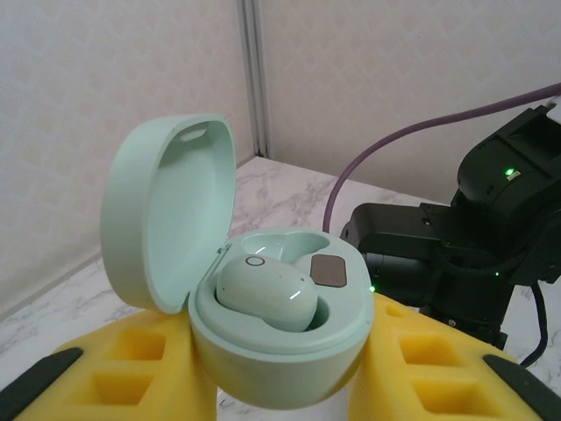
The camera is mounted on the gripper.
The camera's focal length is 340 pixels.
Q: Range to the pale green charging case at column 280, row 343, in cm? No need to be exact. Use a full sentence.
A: From the viewpoint of this photo, the pale green charging case at column 280, row 343 is 6 cm away.
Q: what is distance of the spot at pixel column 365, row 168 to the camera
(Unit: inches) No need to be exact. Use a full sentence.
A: Along the camera's viewing axis, the spot at pixel column 365, row 168 is 31 in out.
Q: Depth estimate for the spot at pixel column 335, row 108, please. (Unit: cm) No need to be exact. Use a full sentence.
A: The spot at pixel column 335, row 108 appears at a camera distance of 76 cm.
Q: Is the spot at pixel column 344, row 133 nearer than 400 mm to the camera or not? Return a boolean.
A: False
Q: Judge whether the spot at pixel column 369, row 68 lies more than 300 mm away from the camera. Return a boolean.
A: True
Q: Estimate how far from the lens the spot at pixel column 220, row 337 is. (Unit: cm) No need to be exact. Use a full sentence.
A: The camera sees the spot at pixel column 220, row 337 at a depth of 6 cm.
